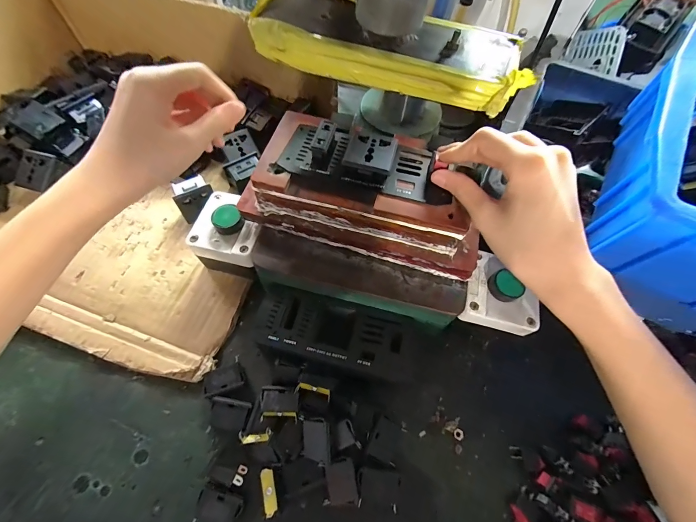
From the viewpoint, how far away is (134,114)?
19.5 cm

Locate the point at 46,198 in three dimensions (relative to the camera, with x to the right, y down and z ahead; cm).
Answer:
(-18.2, -3.8, 18.8)

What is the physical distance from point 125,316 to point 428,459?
0.318m

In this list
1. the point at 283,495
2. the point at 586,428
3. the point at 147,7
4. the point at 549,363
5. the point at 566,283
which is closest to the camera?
the point at 566,283

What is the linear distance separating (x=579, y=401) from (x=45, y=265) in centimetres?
42.7

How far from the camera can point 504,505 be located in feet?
0.837

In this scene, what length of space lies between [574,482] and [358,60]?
0.350 m

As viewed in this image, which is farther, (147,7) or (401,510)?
(147,7)

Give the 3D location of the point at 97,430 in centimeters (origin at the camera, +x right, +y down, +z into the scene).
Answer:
(-21.8, 14.7, 27.0)

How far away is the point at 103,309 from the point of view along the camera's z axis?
0.308m

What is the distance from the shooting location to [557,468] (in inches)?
10.20

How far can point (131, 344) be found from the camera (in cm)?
30.2

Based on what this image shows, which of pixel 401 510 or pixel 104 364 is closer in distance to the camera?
pixel 401 510

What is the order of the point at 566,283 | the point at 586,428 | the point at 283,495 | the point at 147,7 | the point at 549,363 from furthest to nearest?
the point at 147,7 > the point at 549,363 > the point at 586,428 > the point at 283,495 > the point at 566,283

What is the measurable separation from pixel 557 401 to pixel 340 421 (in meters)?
0.200

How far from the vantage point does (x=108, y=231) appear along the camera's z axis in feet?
1.143

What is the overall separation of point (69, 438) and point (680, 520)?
444 mm

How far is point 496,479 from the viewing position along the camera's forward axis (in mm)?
264

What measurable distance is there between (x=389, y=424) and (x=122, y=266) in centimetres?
31.6

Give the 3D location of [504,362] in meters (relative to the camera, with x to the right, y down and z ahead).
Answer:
(0.156, 0.101, 0.310)

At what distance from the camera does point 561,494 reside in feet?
0.821

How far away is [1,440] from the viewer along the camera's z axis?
0.845ft

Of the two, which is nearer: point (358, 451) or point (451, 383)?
point (358, 451)
